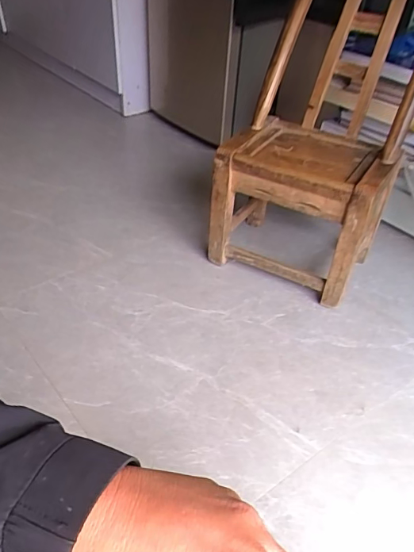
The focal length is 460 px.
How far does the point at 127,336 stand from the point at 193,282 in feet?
0.921

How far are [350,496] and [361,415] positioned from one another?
0.615ft

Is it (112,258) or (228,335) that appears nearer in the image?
(228,335)

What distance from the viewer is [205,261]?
1342 millimetres

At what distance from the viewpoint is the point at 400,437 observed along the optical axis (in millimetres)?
897

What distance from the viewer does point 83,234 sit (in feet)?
4.866

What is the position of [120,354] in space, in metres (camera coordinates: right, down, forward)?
(-0.205, 0.190, 1.060)

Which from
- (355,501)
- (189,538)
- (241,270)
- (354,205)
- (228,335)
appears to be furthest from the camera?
(241,270)

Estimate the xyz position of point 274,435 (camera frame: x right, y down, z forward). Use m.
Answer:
(0.138, 0.325, 0.899)

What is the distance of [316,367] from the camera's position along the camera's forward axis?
1029mm

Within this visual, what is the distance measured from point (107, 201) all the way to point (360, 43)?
87.3 cm

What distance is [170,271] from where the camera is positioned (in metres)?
1.321

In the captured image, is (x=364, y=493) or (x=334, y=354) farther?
(x=334, y=354)

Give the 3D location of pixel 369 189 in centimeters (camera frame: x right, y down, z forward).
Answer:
(32.7, -16.5, 98.6)

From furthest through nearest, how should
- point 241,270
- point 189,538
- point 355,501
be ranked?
point 241,270
point 355,501
point 189,538

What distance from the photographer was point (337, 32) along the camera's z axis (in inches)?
41.34

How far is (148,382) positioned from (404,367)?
22.94 inches

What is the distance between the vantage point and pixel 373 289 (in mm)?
1253

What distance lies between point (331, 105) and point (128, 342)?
878 mm

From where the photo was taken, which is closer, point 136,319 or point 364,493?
point 364,493

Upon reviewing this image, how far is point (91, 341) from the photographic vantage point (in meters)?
1.103

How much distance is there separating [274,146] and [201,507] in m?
1.091

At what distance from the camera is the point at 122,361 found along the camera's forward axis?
3.427ft
